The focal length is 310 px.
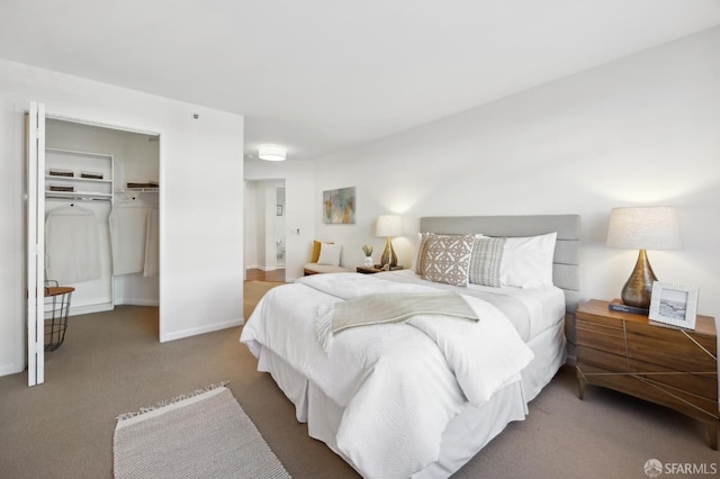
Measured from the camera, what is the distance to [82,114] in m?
2.69

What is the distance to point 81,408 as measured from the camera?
201cm

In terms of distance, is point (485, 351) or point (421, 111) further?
point (421, 111)

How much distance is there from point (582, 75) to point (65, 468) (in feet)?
14.0

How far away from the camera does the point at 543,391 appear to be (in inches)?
88.3

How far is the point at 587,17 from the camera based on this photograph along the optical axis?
189 centimetres

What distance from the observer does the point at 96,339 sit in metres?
3.19

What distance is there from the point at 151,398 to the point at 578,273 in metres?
3.40

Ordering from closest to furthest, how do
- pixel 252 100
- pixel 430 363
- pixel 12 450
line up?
pixel 430 363 → pixel 12 450 → pixel 252 100

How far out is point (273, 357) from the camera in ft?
7.43

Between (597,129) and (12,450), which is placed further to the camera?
(597,129)

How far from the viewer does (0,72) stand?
2.39m

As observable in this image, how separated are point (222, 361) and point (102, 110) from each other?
8.20ft

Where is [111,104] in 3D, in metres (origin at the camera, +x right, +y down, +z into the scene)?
(-2.27, -1.24, 2.82)

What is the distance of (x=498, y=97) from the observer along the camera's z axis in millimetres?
3025

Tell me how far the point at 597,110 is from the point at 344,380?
2.82 meters

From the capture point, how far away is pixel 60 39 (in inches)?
84.1

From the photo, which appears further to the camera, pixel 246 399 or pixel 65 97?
pixel 65 97

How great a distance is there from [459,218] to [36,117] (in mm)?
3691

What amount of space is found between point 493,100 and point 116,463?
3.93 m

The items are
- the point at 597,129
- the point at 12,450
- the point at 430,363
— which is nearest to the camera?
the point at 430,363

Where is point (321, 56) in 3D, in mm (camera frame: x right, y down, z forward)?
(-294, -1383, 2324)

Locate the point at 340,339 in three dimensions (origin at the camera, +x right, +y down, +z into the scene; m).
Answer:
(-0.10, 0.49, 1.51)
